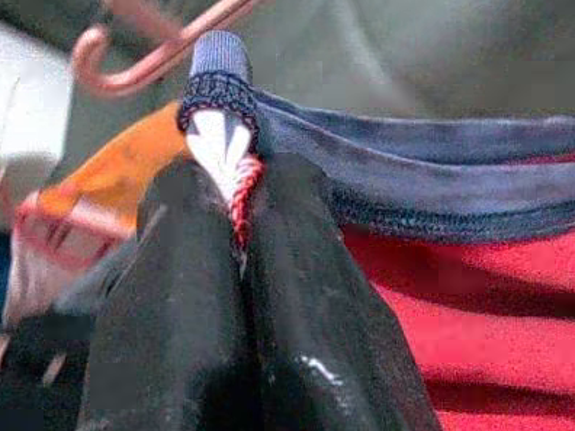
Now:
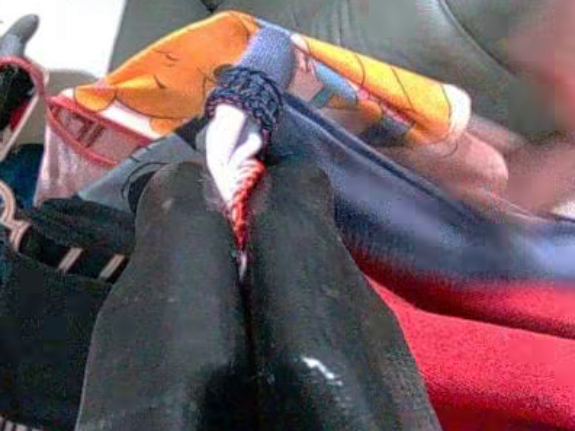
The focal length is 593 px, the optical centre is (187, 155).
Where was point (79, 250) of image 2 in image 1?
[62, 357]
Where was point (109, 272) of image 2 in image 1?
hidden
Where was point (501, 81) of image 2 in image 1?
hidden
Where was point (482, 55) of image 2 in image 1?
[423, 109]
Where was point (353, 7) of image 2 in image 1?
[296, 73]
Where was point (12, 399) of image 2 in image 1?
out of view
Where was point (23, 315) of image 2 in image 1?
out of view
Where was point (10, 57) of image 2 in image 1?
out of view
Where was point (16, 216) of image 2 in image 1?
out of view
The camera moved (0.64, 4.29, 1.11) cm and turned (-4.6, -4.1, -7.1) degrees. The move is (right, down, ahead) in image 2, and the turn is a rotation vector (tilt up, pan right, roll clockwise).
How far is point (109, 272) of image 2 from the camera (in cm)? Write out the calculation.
Same point in image 1: hidden, so can't triangulate
Estimated depth ≈ 59.3 cm
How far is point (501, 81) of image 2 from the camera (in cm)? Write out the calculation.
Same point in image 1: hidden, so can't triangulate
Estimated depth ≈ 75.0 cm
